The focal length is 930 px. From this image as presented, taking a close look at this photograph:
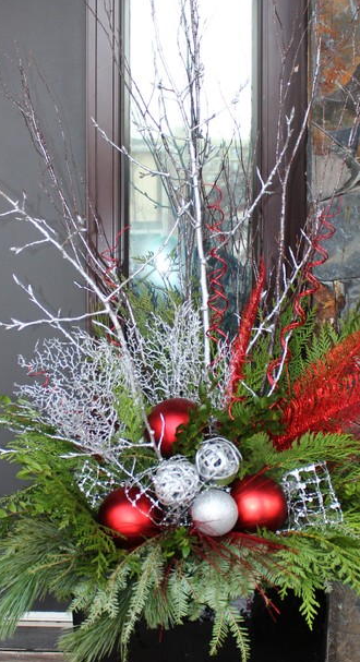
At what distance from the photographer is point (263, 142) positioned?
281cm

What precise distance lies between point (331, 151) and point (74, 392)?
1004 mm

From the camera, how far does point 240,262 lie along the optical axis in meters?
2.71

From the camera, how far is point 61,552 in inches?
77.7

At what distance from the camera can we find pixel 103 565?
73.3 inches

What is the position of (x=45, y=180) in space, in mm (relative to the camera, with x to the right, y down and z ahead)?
(-415, -463, 2875)

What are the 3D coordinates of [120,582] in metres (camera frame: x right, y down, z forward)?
(-0.12, 0.49, 1.81)

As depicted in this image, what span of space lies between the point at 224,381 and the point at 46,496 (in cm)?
47

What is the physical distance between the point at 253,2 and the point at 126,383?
55.9 inches

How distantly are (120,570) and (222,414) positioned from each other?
390 millimetres

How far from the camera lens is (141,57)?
112 inches

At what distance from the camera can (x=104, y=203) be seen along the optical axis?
9.23ft

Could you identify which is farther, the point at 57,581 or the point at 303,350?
the point at 303,350

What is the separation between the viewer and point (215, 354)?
227 centimetres

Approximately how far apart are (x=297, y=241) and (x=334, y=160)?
0.95ft

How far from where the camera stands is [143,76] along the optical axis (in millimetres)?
2851

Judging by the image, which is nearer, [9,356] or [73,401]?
[73,401]

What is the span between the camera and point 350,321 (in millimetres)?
2320

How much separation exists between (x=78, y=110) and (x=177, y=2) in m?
0.44

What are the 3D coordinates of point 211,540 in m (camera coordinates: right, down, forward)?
(0.06, 0.43, 1.89)

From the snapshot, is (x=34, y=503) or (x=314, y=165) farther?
(x=314, y=165)
